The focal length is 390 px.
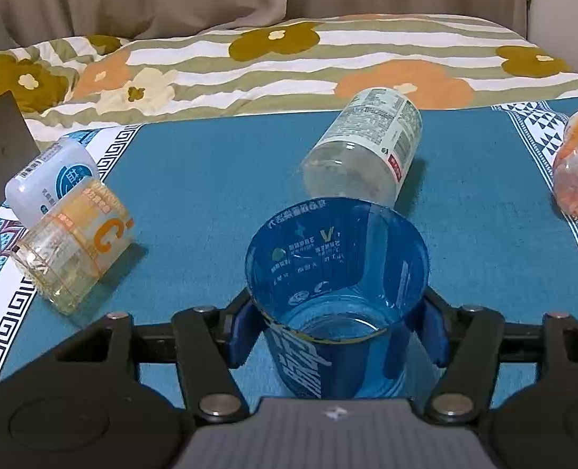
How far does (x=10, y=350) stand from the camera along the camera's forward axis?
0.223 meters

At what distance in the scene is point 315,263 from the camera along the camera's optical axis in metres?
0.154

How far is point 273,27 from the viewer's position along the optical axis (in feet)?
3.576

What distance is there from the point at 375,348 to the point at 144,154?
0.331 meters

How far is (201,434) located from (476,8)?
159.2 cm

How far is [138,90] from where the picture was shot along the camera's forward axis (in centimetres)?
97.4

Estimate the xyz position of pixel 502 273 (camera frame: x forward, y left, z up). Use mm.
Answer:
(215, -128, -26)

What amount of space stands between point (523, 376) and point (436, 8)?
4.769 feet

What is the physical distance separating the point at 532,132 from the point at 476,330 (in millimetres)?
313

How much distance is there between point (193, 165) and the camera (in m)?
0.343

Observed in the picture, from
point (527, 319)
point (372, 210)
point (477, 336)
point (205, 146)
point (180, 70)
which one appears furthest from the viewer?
point (180, 70)

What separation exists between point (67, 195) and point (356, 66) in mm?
774

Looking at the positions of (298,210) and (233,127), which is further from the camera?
(233,127)

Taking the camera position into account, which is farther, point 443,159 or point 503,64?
point 503,64

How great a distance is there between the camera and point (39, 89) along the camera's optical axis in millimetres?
1020

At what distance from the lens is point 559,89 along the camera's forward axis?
643 millimetres

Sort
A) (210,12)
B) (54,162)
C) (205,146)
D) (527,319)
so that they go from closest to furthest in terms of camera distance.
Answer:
(527,319) < (54,162) < (205,146) < (210,12)

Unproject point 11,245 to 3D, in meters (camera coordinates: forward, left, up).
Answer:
(0.303, 0.259, -0.017)

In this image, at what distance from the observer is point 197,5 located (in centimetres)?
123.9

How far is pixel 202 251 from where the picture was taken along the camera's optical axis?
0.268 metres

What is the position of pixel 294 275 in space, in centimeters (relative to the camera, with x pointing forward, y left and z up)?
(15.2, -0.2, -1.6)

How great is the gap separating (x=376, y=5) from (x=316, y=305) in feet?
4.610

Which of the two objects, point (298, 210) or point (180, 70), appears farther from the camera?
point (180, 70)
